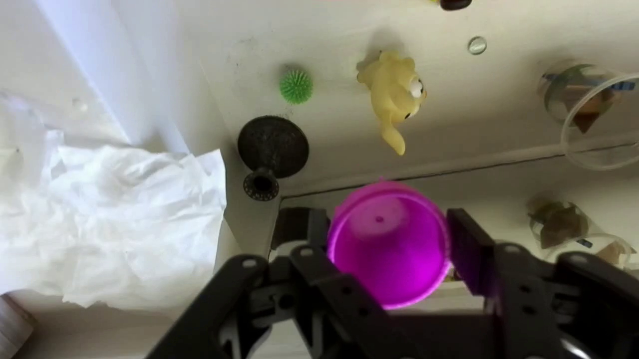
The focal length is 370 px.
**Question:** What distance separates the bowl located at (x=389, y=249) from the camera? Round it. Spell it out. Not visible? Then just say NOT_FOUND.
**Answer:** twenty centimetres

